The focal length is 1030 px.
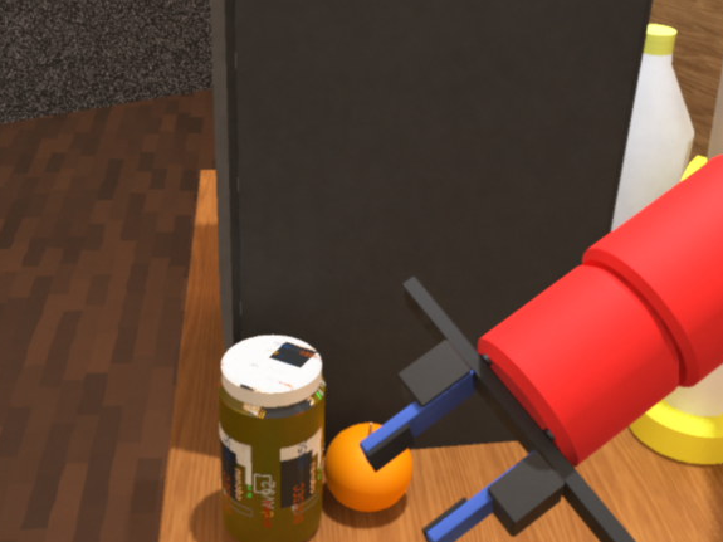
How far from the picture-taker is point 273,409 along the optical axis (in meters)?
0.660

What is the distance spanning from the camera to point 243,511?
0.702 metres

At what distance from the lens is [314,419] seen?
2.227ft

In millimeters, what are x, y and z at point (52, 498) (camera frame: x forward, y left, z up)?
(2106, 630, -464)

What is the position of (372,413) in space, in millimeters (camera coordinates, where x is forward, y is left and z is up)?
(798, -9, -111)

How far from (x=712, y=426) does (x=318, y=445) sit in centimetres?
32.7

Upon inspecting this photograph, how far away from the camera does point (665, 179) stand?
0.810 m

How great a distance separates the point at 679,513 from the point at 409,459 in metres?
0.212

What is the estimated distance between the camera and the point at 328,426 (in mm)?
797

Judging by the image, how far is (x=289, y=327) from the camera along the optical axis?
747mm

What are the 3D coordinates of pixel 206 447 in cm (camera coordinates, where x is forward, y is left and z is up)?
(81.7, 12.3, -14.0)

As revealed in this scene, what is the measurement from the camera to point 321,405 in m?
0.683

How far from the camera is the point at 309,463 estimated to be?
2.271 feet

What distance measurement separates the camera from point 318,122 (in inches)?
26.51

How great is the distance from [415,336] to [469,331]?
4.2 cm

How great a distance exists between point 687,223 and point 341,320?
41.8 centimetres
